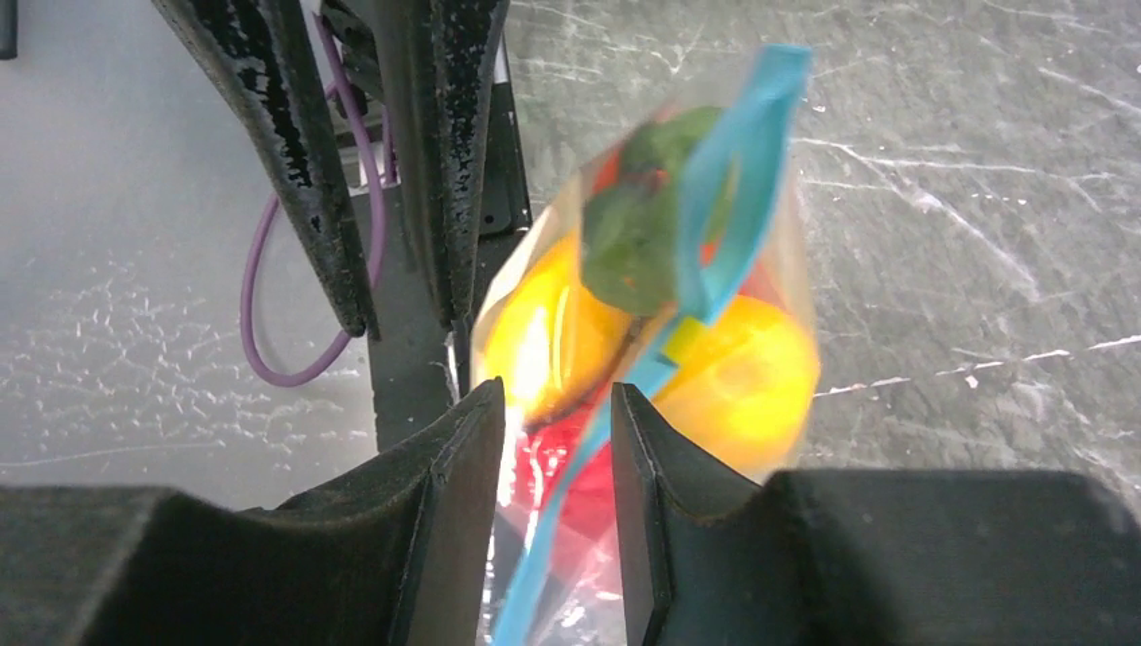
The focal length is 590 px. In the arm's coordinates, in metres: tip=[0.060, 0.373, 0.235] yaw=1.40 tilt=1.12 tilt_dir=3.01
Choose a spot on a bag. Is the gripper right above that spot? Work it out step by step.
Bag: at (647, 295)
Where the gripper would land: (582, 418)
Gap right in the picture ~ 0.025 m
Gap up in the picture ~ 0.038 m
Picture right, in the arm's axes = (cos(yaw), sin(yaw)) = (cos(1.40), sin(1.40)) = (0.170, 0.985)
Picture up, in the arm's axes = (-sin(yaw), cos(yaw)) = (-0.985, 0.170)
Move = gap right * picture right + gap up * picture up = 0.025 * (0.170, 0.985) + 0.038 * (-0.985, 0.170) = (-0.033, 0.031) m
Target = tip + move = (0.060, 0.373) + (-0.033, 0.031) = (0.027, 0.404) m
Length of the move = sqrt((-0.033)**2 + 0.031**2) = 0.045 m
Lined up (within 0.02 m)? 0.045 >= 0.02, so no
